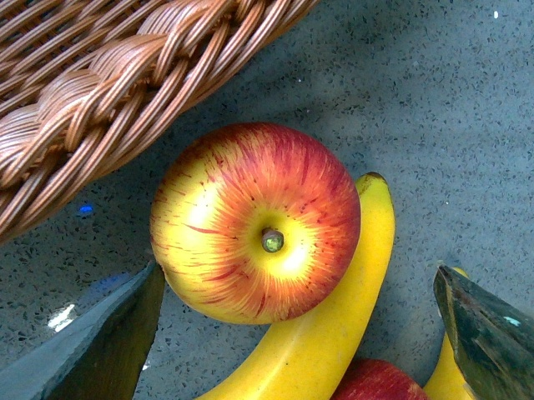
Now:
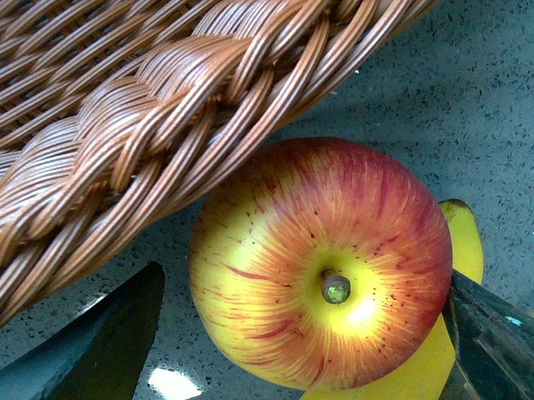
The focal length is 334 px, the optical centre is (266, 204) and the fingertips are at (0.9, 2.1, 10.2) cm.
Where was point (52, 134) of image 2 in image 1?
[15, 118]
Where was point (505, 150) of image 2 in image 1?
[418, 132]
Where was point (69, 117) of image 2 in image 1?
[30, 105]
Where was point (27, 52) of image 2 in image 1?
out of view
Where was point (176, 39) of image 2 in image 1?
[124, 37]
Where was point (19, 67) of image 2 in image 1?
out of view
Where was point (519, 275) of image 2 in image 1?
[437, 239]
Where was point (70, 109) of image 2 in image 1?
[31, 98]
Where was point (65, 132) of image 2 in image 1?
[27, 116]
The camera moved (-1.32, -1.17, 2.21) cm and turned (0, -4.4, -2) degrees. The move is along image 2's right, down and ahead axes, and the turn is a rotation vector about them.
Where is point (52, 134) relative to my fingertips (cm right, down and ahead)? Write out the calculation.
Match in image 1: (15, 118)
Lens distortion: small, but there's too little parallax to triangulate reliably
Estimated depth ≈ 9.4 cm
Right of the camera = (x - centre x) · depth / focal length = (52 - 266) · 9.4 / 334 = -6.0 cm
Down from the camera = (y - centre y) · depth / focal length = (134 - 204) · 9.4 / 334 = -2.0 cm
From the fingertips = (right, down, depth) - fingertips = (-6.0, -2.0, 9.4) - (0.9, 2.1, 10.2) = (-6.9, -4.1, -0.8) cm
Between the fingers? no
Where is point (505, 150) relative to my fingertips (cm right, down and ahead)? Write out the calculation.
Match in image 1: (418, 132)
Lens distortion: small
Corrected for the turn = (418, 132) rotated by (0, 4.4, 2) degrees = (453, 135)
Disparity in x = 453 - 505 = -52 px
Pixels from centre = 453 - 266 = 187 px
Depth = (focal length · move right - pixels from centre · move ahead) / disparity = (334 · (-1.32) - 187 · 2.21) / (-52) = (-440.88 - 413.27) / (-52) = -854.15 / (-52) = 16.4 cm
Right of the camera ≈ 11.9 cm
Down from the camera ≈ -2.7 cm
From the fingertips = (right, down, depth) - fingertips = (11.9, -2.7, 16.4) - (0.9, 2.1, 10.2) = (11.0, -4.8, 6.2) cm
Between the fingers? no
